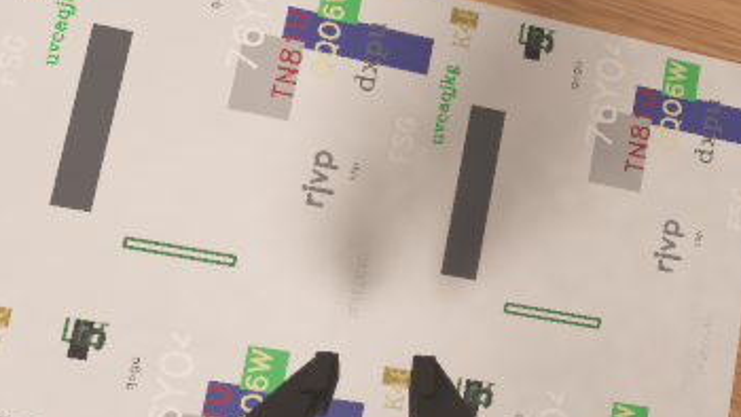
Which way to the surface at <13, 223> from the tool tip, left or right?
left
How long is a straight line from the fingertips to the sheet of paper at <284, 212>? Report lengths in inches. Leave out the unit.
2.3
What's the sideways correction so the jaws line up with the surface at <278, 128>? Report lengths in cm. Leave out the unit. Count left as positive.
3.7
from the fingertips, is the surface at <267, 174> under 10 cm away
Yes
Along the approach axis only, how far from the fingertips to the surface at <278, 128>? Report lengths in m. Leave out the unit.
0.043
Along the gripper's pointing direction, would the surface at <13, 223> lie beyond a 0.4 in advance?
Yes
